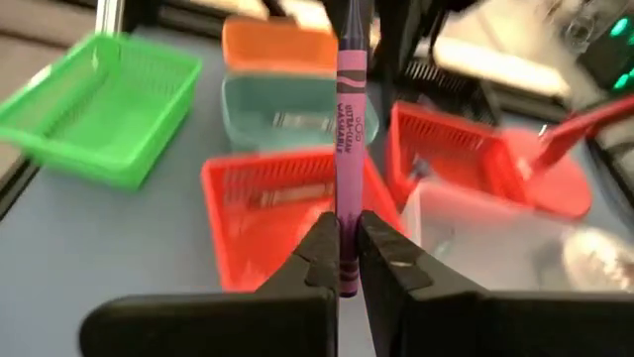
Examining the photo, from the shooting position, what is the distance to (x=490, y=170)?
397 mm

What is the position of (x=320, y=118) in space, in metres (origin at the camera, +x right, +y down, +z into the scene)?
(0.006, -0.073, 0.406)

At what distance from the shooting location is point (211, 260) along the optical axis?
277 mm

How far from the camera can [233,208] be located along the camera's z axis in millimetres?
306

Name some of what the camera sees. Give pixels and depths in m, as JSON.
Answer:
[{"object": "purple crayon", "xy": [349, 109], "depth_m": 0.097}, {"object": "teal tray", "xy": [287, 125], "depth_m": 0.388}, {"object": "red tray", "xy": [287, 214], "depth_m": 0.318}]

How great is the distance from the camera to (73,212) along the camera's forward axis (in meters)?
0.27

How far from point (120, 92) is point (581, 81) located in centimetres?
343.1

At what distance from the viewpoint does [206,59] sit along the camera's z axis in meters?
0.43

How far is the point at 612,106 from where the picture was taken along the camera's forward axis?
361 mm

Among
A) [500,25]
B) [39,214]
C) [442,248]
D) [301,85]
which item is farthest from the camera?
[500,25]

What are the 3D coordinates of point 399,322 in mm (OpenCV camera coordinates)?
(18, 30, 67)

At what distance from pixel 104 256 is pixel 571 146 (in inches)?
20.60

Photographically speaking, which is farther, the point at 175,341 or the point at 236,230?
the point at 236,230

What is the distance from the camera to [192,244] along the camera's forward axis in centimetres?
28.1

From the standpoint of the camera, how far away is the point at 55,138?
29.9cm

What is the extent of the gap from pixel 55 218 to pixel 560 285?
0.47 meters

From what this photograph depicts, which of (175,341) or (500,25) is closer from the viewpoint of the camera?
(175,341)

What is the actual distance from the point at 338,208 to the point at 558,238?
332 millimetres
